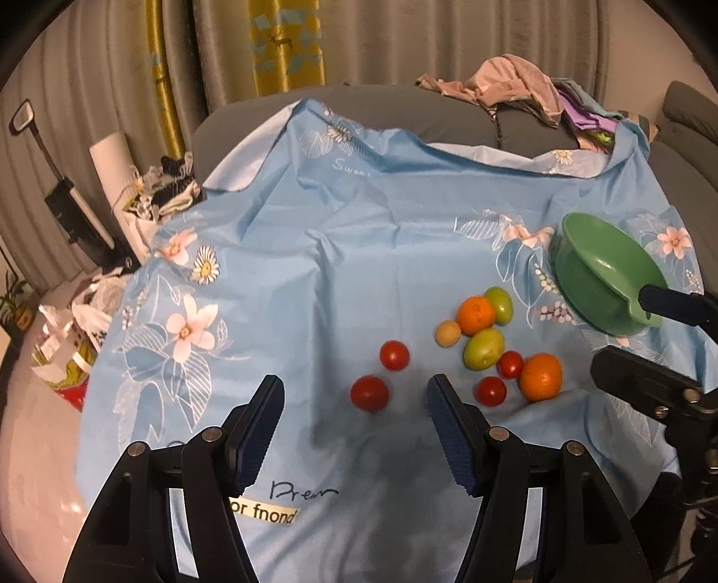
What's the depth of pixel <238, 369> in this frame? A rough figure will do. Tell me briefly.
Approximately 255 mm.

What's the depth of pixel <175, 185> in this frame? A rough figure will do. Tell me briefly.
Approximately 543 mm.

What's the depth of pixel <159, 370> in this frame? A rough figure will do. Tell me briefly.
Approximately 245 mm.

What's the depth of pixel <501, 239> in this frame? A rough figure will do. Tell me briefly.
Approximately 370 mm.

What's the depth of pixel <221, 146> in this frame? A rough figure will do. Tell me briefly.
Approximately 548 mm.

